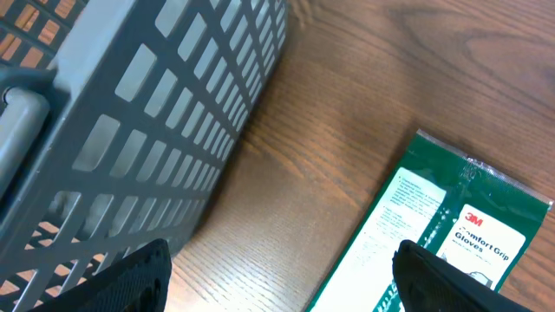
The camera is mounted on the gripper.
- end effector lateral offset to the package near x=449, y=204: right 7 inches
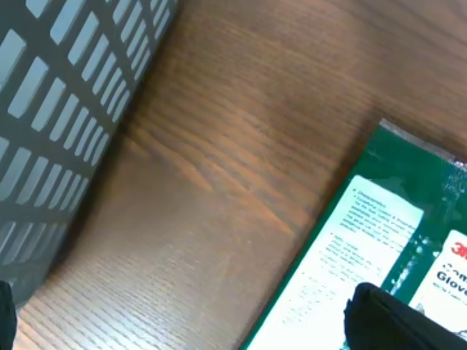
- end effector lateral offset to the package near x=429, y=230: right 7 inches
